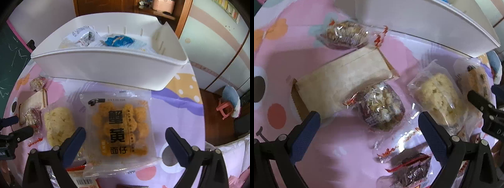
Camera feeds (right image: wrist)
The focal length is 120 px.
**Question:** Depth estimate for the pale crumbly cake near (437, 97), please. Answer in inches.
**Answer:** Somewhere near 4.9 in.

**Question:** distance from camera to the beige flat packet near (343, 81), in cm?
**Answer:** 13.1 cm, roughly.

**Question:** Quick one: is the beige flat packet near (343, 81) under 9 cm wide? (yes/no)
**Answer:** yes

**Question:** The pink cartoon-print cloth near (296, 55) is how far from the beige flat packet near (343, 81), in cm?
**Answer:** Best guess: 8.3 cm.

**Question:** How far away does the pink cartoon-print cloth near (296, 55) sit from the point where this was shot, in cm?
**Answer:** Somewhere near 14.7 cm.

